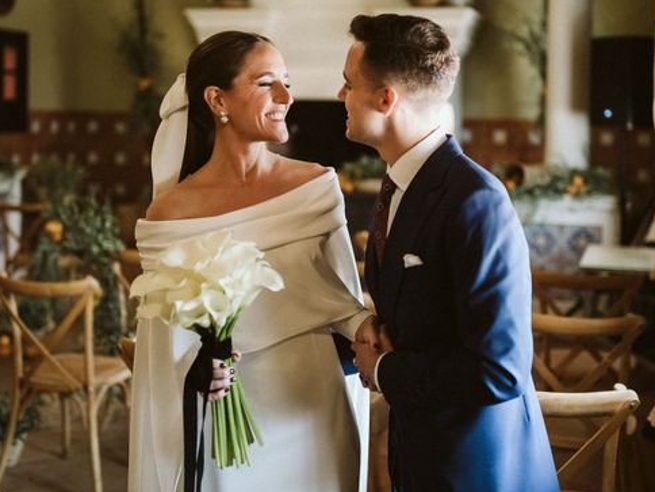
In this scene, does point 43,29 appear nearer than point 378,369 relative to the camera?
No

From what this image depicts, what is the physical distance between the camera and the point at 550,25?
8.17 meters

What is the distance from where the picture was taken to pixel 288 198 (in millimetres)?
2204

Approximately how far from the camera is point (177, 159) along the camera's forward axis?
2381mm

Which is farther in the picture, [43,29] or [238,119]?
[43,29]

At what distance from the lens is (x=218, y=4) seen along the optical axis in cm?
1006

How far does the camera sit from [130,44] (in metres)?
10.9

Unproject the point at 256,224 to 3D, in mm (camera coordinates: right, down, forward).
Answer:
(-145, -44, 2179)

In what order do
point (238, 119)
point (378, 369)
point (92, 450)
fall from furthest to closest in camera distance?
1. point (92, 450)
2. point (238, 119)
3. point (378, 369)

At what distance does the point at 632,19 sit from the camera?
30.1ft

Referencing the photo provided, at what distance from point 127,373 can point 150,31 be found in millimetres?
7268

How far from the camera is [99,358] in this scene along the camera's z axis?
4.54 metres

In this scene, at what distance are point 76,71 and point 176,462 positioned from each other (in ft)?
31.7

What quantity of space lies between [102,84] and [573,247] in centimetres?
585

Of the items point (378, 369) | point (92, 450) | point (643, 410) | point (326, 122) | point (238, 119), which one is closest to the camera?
point (378, 369)

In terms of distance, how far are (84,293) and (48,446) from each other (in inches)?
43.7

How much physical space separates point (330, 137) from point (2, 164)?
3417 mm

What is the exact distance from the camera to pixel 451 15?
9272 millimetres

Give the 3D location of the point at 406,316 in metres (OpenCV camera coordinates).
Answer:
(0.14, 0.12, 1.83)

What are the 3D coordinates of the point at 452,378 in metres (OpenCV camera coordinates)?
(0.20, 0.21, 1.73)

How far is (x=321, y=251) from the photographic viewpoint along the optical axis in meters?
2.24

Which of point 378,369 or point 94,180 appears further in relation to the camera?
point 94,180

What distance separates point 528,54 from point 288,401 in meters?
7.64
